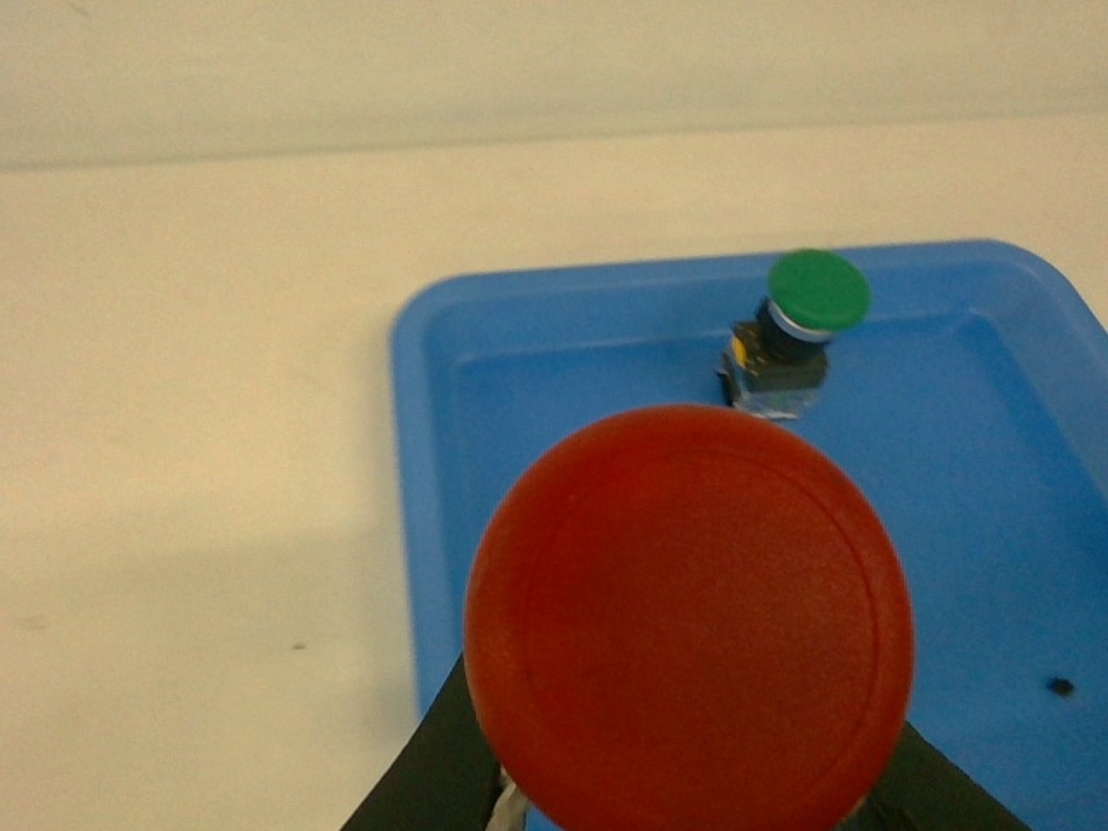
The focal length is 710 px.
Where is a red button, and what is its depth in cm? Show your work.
Pixel: (689, 613)
Opposite edges: (466, 618), (909, 618)
Apparent span = 909 - 466 = 443 px
Actual span ≈ 3.8 cm
Depth = focal length × actual span / apparent span = 710 × 3.8 / 443 = 6.1 cm
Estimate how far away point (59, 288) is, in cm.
32.5
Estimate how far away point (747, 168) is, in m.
0.414
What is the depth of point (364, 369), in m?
0.313
